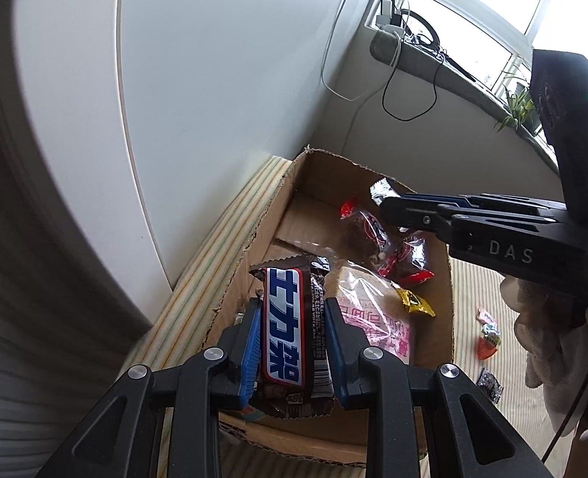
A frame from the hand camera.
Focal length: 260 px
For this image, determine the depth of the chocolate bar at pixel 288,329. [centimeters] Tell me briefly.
Its depth is about 10.4 centimeters.

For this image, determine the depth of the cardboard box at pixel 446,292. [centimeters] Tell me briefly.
Its depth is about 19.7 centimeters.

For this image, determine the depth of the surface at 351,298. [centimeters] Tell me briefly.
Its depth is about 19.0 centimeters.

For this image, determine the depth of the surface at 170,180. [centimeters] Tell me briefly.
Its depth is about 13.8 centimeters.

